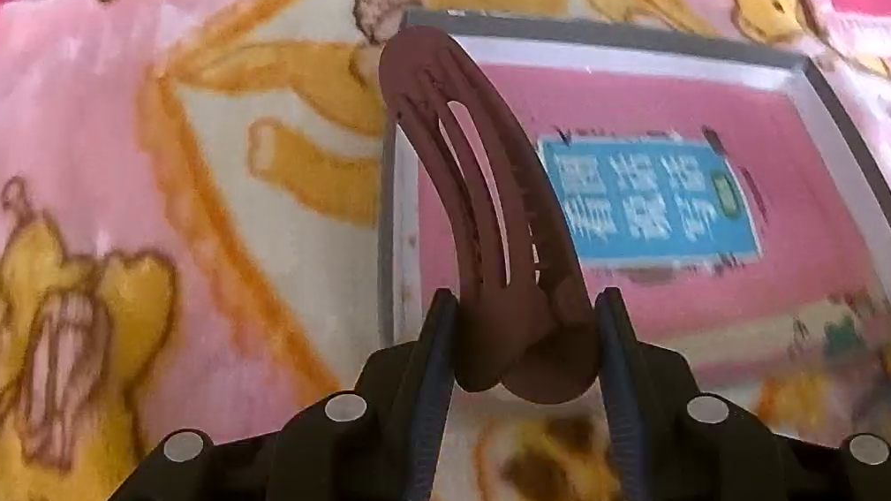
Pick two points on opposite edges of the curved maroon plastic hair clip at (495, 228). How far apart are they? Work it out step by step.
True size: about 9.4 cm
Opposite edges: (443, 32), (542, 403)
Size in the image = sqrt((542 - 443)^2 + (403 - 32)^2) = 384 px
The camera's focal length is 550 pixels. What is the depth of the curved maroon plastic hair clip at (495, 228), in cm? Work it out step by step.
Depth = focal length * true size / size in the image = 550 * 9.4 / 384 = 13.5 cm
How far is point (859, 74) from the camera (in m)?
0.42
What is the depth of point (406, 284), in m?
0.24
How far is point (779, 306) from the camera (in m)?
0.27
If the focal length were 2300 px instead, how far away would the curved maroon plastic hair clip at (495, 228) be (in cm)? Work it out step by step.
Depth = focal length * true size / size in the image = 2300 * 9.4 / 384 = 56.3 cm
